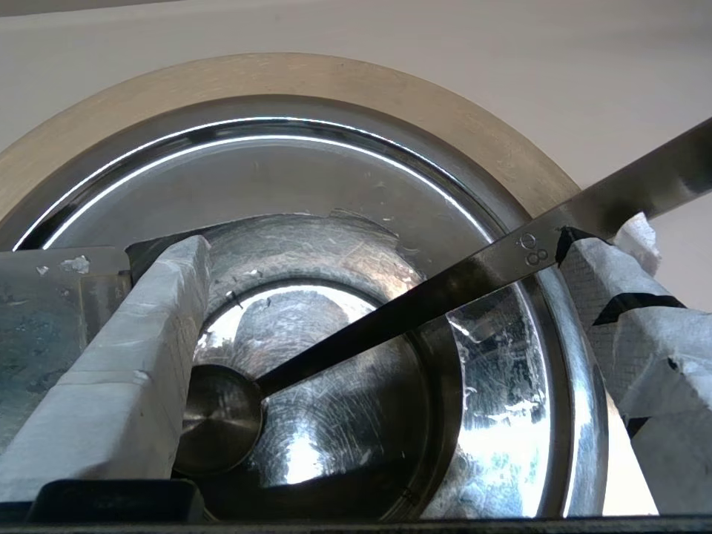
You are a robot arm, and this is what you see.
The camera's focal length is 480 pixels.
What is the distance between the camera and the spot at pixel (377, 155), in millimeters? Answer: 199 millimeters
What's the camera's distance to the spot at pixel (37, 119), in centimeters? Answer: 19.8 centimeters
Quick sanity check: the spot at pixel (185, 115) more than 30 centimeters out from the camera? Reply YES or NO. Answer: NO
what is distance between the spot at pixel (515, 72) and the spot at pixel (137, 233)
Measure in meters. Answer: 0.182 meters
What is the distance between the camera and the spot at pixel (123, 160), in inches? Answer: 7.4 inches
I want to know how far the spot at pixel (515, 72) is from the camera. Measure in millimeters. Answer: 223 millimeters
